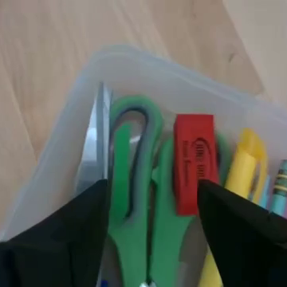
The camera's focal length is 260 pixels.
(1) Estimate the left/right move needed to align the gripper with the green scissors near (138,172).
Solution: Left: 5 mm.
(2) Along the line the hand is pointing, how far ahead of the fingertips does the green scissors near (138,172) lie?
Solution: 20 mm.
